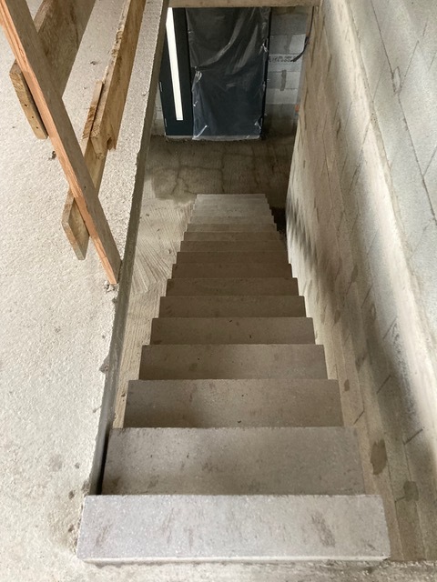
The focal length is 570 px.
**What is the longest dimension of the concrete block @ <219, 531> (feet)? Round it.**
3 feet

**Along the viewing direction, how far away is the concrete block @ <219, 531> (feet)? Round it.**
6 feet

